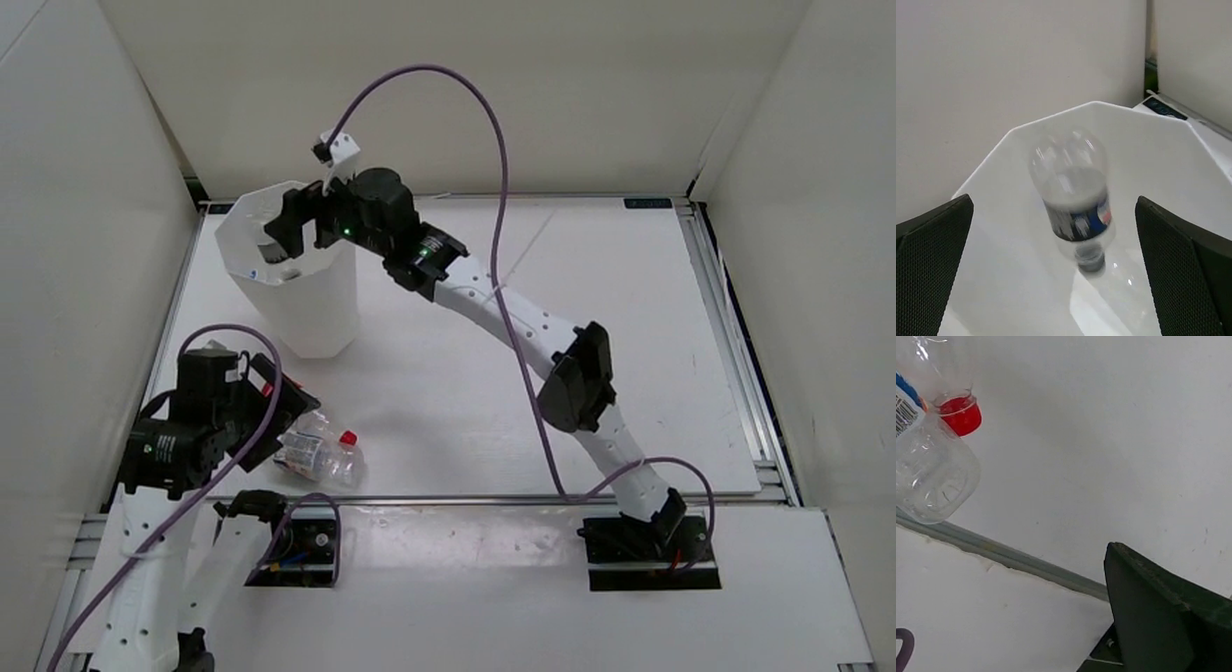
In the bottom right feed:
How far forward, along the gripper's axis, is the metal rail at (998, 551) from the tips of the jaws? Around 6 in.
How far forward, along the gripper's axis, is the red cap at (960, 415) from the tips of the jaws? Around 6 in.
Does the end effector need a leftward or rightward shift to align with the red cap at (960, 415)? Left.
